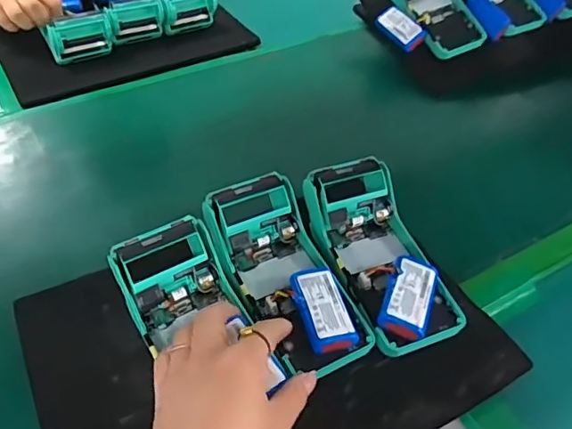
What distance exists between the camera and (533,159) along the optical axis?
0.69 meters

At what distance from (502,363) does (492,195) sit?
397 millimetres

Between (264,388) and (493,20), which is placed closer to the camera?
(264,388)

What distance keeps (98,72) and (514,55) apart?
579mm

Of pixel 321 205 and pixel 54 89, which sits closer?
pixel 321 205

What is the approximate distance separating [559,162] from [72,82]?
2.173 feet

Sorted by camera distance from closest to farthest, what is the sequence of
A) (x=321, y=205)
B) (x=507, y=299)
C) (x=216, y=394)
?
(x=216, y=394) < (x=321, y=205) < (x=507, y=299)

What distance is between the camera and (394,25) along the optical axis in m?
0.69

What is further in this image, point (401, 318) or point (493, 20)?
point (493, 20)

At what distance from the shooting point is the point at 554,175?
2.216ft

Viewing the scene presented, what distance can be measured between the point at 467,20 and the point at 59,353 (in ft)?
2.11

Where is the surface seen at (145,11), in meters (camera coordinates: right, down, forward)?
(-0.196, -0.285, 0.713)

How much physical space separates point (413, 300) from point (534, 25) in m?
0.52

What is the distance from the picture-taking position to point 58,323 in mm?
408

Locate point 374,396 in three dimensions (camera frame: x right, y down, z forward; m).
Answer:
(0.064, 0.132, 0.370)

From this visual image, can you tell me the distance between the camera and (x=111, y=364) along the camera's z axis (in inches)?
15.26

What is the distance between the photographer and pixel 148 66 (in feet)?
2.42

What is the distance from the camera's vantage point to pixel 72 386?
373 mm

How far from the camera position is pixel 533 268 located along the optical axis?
1.604ft

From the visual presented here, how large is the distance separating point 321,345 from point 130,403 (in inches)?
5.63

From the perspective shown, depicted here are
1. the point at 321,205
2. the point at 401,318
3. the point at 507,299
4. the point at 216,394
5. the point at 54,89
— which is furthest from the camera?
the point at 54,89

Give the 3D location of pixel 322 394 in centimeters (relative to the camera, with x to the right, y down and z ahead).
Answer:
(2.6, 12.9, 36.4)

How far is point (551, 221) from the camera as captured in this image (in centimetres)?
67.6
